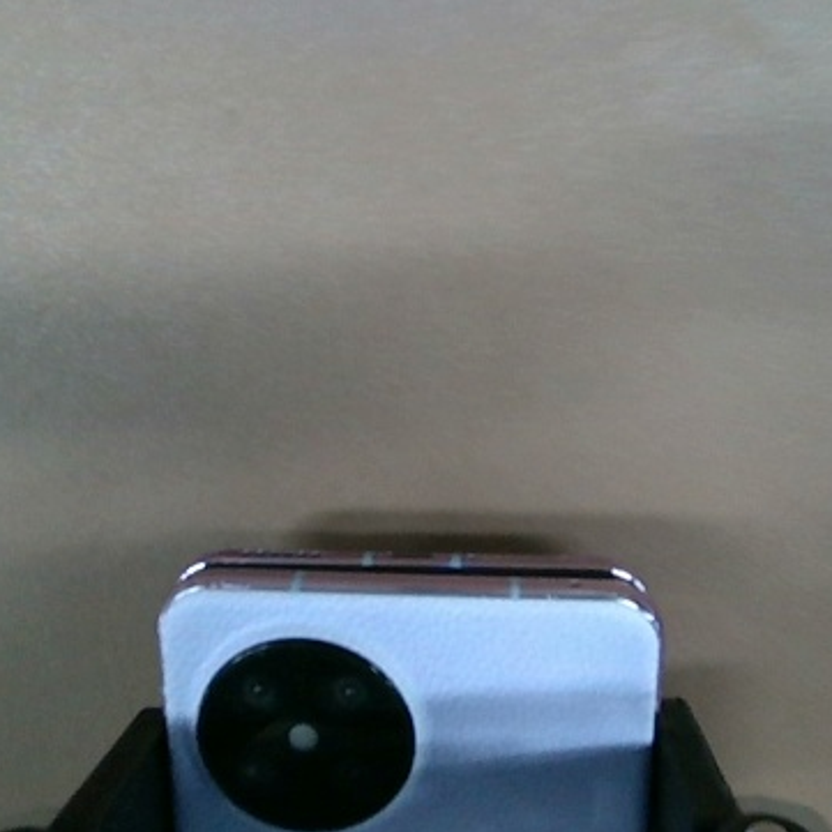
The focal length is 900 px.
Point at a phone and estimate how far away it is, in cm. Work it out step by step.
Pixel: (413, 736)
Edge pixels: (171, 752), (648, 752)
Size in pixels = 648 - 171 = 477 px
Actual size: about 7.2 cm
Distance = focal length * actual size / size in pixels = 900 * 7.2 / 477 = 13.6 cm
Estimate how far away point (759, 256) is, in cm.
14.5
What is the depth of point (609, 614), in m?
0.13
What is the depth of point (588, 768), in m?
0.14
